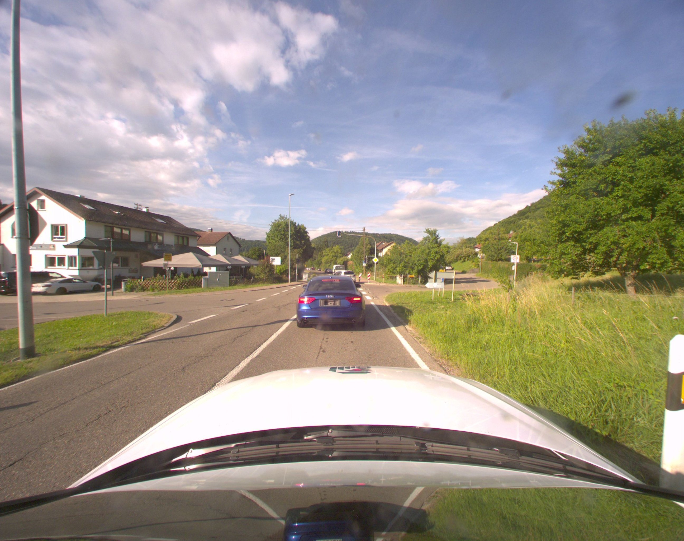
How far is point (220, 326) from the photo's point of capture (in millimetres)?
7297

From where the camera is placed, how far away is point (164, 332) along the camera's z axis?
675 centimetres

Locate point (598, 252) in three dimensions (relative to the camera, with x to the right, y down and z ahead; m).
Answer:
(10.23, -0.67, 10.42)

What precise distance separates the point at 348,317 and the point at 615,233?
36.4ft

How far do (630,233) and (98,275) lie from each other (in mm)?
39499

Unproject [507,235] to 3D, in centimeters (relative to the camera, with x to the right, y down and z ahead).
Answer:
(3963, -819, 6304)

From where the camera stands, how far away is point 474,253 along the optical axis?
6835 centimetres

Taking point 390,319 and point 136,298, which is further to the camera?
point 136,298

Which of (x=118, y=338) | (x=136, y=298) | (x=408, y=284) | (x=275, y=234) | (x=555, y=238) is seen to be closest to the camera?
(x=118, y=338)

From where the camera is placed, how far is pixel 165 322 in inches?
312

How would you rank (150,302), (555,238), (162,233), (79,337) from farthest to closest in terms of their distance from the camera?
(162,233) > (150,302) > (555,238) > (79,337)

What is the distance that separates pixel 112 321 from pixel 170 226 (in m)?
35.6

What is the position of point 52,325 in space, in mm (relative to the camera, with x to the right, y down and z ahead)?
(-10261, 1935, 8913)

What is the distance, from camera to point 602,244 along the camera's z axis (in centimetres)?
983

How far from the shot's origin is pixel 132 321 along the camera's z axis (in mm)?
8558

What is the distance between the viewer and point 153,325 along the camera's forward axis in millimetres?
7458

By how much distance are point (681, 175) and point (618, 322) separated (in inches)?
403

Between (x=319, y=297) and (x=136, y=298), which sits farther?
(x=136, y=298)

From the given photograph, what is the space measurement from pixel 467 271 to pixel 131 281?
56.6 metres

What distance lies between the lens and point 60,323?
9275mm

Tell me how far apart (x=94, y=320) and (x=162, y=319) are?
280cm

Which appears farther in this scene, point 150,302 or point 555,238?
point 150,302

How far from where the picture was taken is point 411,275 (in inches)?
1130
